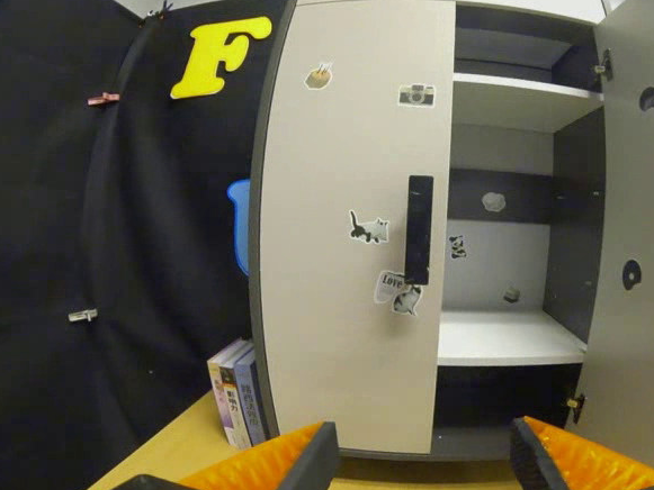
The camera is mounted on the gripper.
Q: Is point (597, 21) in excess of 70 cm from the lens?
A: No.
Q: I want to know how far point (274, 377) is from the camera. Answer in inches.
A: Approximately 20.7 in.
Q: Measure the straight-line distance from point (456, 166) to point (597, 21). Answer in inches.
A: About 17.3 in, straight-line.
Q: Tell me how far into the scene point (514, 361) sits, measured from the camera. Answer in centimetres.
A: The camera is 44.6 cm from point (514, 361).
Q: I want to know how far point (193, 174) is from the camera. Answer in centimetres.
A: Around 95.4 cm.
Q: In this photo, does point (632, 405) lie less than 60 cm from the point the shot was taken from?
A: Yes.
